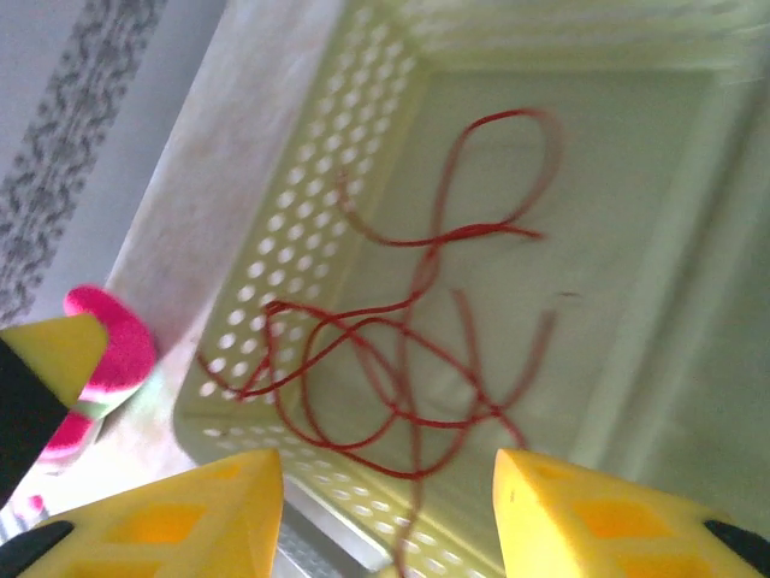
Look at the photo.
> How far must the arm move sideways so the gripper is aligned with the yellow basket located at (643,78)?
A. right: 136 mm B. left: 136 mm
A. right: 136 mm
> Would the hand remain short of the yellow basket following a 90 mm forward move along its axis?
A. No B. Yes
B. Yes
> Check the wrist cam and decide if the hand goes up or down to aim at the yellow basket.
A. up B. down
A. up
